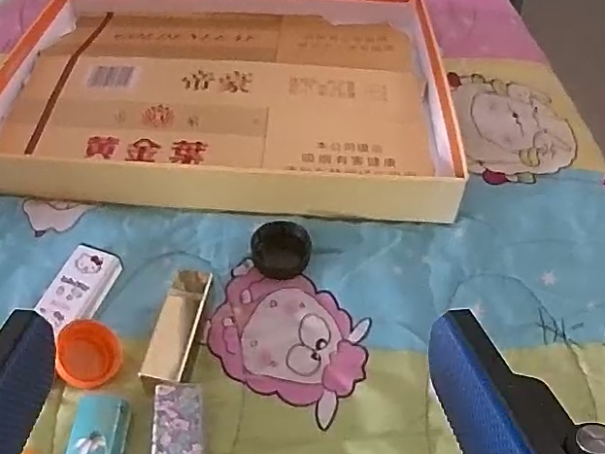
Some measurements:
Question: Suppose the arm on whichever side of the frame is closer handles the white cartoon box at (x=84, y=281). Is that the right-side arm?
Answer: No

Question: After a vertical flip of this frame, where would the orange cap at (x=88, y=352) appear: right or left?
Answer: Left

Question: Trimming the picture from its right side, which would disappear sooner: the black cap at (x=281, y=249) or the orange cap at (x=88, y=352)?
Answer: The black cap

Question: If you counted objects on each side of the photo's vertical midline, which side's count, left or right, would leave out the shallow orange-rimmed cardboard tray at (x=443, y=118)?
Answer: Left

